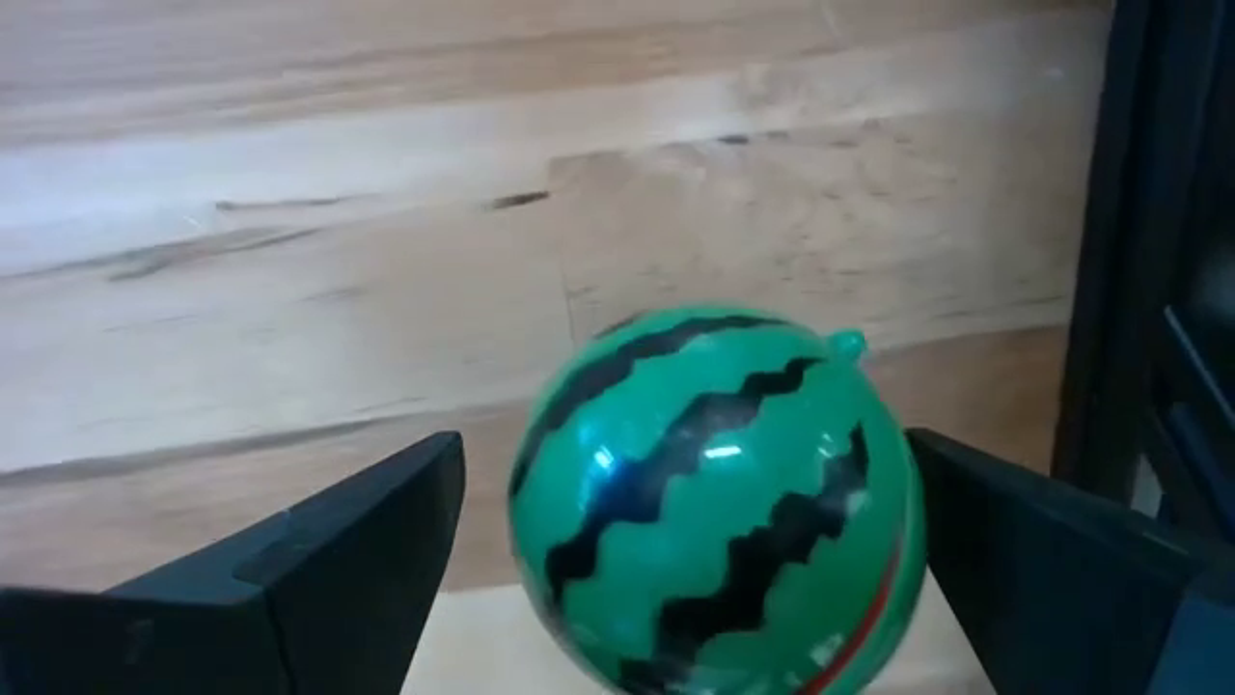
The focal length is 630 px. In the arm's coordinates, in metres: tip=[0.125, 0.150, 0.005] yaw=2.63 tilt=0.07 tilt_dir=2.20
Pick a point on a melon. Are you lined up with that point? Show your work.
Melon: at (713, 506)
Where the gripper would land: (692, 456)
Error right in the image ≈ -0.003 m
Error up in the image ≈ 0.014 m (as if seen from straight overhead; perspective puts the point's pixel below the landing spot)
Image right, in the arm's axes = (cos(yaw), sin(yaw)) = (cos(2.63), sin(2.63)) = (-0.872, 0.490)
Image up, in the arm's axes = (-sin(yaw), cos(yaw)) = (-0.490, -0.872)
Move = error right · image right + error up · image up = -0.003 · (-0.872, 0.490) + 0.014 · (-0.490, -0.872) = (-0.004, -0.014) m
Target = tip + move = (0.125, 0.150) + (-0.004, -0.014) = (0.121, 0.136) m
Length of the move = √((-0.004)² + (-0.014)²) = 0.015 m
Lined up (within 0.02 m)? 0.015 < 0.02, so yes
